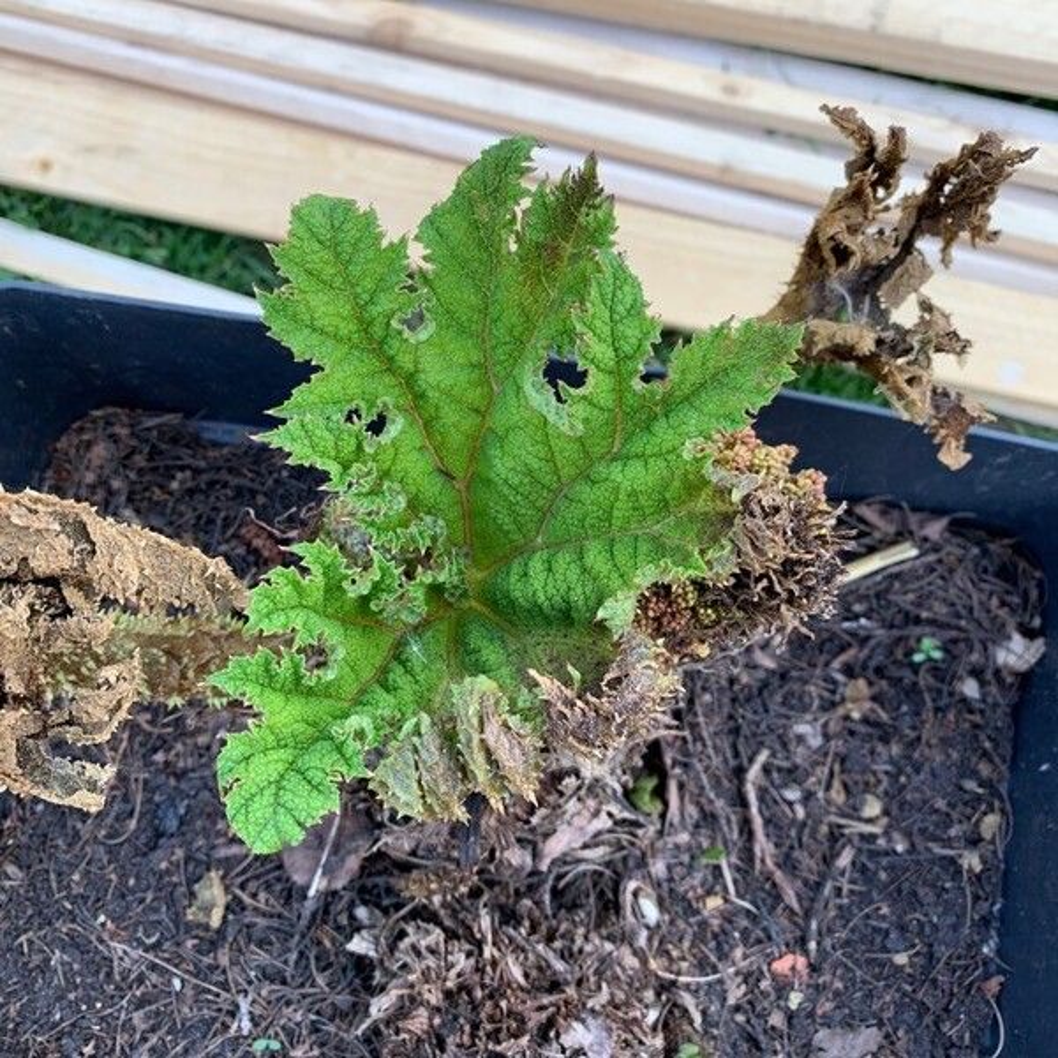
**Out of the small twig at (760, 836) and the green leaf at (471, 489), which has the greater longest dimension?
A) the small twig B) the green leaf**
B

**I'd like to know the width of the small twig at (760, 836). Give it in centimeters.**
0.4 cm

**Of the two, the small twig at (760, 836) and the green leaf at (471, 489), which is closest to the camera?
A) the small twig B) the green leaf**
B

